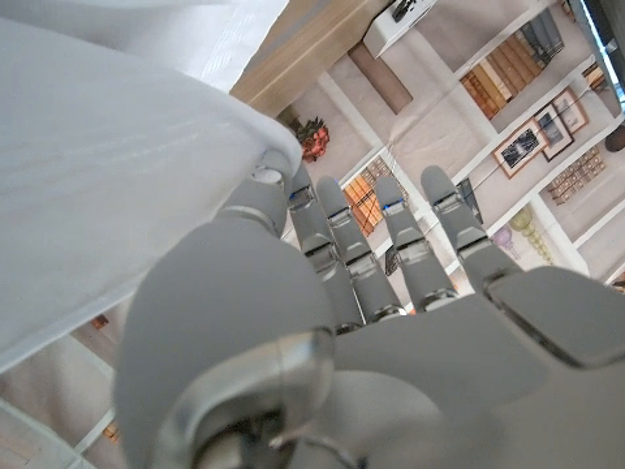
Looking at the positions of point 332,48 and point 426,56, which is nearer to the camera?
point 332,48

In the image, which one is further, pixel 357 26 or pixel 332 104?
pixel 332 104

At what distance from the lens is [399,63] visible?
636mm

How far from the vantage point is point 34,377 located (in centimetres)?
59.0

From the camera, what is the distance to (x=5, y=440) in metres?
0.601

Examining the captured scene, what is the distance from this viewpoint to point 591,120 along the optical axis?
24.69 inches

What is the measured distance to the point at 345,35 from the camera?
0.521 m

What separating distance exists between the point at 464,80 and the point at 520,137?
17.6 centimetres

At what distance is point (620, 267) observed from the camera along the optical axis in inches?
25.50

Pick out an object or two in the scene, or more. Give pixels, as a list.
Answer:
- napkin [48, 170]

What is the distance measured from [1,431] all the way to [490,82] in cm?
120.9

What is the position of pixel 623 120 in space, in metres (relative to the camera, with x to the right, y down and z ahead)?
(0.724, -0.243, 0.625)

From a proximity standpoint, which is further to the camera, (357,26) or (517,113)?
(517,113)

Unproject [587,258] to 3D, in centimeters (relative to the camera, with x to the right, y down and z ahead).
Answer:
(67.0, 5.4, 64.4)

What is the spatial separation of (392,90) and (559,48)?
0.404 metres

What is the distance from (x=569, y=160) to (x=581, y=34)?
0.266 meters

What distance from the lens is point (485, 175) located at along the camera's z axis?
2.082 feet

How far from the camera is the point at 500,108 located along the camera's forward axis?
63.8cm
